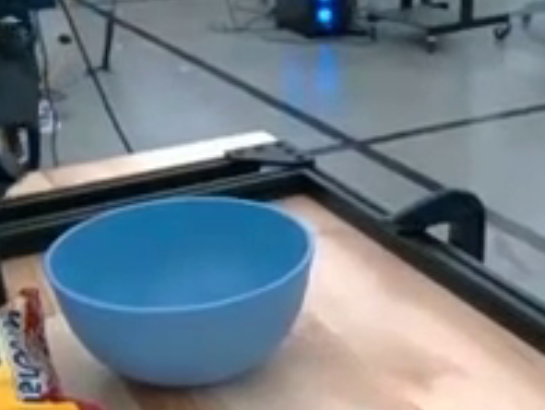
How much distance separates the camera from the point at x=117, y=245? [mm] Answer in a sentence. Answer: I'd say 558 millimeters.
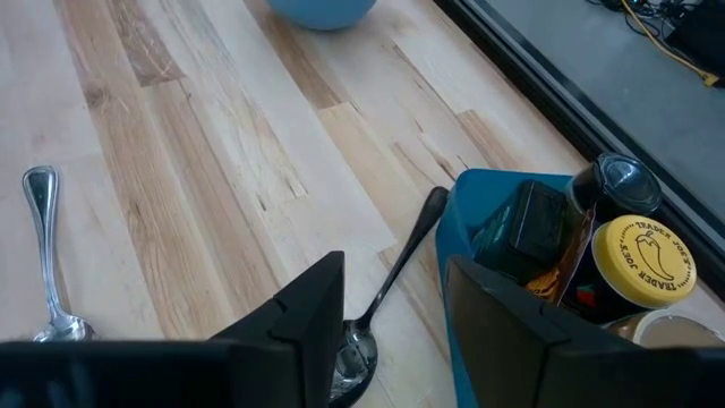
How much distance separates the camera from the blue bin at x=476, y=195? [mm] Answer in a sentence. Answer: I'd say 271 millimeters.
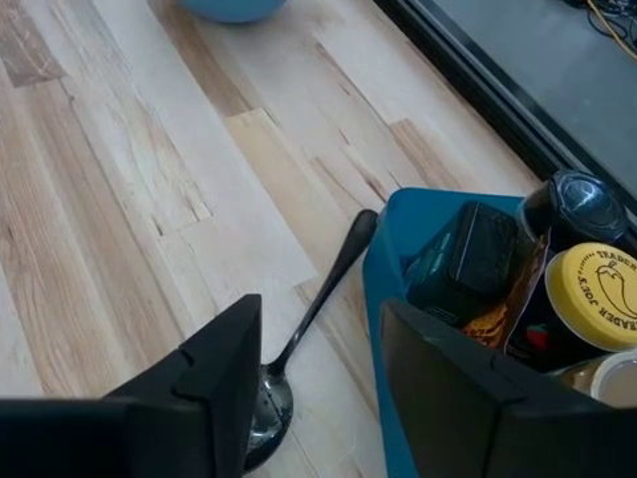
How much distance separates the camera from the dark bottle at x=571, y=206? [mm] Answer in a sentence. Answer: I'd say 227 millimeters.
